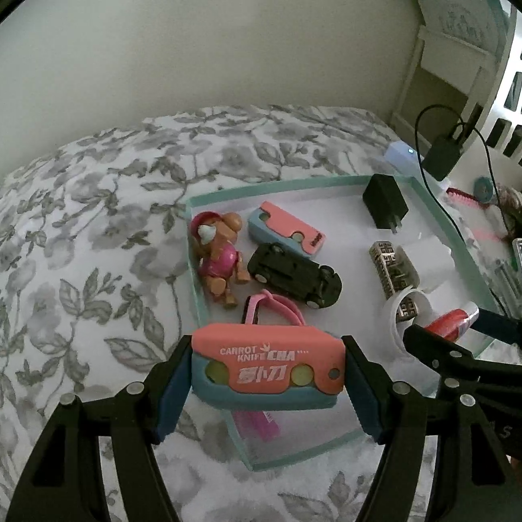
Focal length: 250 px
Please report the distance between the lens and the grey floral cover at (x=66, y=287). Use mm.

Estimated at 194 millimetres.

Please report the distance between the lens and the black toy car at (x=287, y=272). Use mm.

Estimated at 186 millimetres.

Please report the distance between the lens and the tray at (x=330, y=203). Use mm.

Estimated at 262 millimetres.

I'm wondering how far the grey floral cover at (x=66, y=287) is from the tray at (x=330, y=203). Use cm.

About 30 centimetres.

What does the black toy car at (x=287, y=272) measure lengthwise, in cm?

It's 7 centimetres long.

